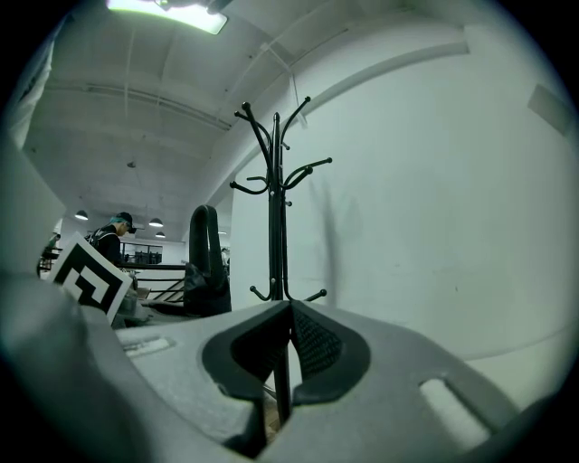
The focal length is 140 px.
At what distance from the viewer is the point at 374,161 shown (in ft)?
1.680

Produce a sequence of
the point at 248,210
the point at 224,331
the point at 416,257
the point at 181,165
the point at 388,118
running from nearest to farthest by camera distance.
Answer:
the point at 224,331 < the point at 416,257 < the point at 388,118 < the point at 248,210 < the point at 181,165

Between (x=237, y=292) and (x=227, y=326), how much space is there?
137.1cm

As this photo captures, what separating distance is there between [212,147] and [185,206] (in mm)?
3580

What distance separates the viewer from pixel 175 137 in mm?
2140

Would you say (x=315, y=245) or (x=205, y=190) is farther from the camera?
(x=205, y=190)

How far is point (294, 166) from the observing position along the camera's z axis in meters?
0.873

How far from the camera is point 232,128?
7.023ft

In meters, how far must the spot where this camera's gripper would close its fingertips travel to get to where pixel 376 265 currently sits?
0.504

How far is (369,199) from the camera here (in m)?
0.520

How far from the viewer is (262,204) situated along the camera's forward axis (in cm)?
108.4

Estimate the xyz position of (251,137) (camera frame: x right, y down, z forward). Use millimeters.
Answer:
(-473, -1139, 1429)

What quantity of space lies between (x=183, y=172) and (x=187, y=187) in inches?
34.63

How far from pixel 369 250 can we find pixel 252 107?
8.022 ft

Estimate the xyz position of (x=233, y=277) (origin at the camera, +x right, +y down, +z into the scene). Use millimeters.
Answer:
(-579, 475, 1309)

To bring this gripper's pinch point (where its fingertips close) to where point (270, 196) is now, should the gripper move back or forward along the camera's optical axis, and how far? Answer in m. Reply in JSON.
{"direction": "forward", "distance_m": 0.316}

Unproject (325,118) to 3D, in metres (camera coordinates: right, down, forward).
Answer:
(0.230, -0.737, 0.734)

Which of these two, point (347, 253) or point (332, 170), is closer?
point (347, 253)

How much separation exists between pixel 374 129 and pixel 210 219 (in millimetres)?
787

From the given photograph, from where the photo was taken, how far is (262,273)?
0.956 metres

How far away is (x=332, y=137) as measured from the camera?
0.682 m

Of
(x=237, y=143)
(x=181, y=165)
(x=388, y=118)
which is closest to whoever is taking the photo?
(x=388, y=118)

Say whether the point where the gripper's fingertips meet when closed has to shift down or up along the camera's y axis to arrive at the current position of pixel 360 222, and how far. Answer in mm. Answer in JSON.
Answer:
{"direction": "up", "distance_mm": 87}

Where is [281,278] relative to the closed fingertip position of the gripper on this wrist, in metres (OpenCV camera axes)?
(-0.017, 0.083, 0.276)

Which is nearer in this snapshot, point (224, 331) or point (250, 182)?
point (224, 331)

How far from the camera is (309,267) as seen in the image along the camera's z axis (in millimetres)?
685

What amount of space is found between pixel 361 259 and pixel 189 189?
5720mm
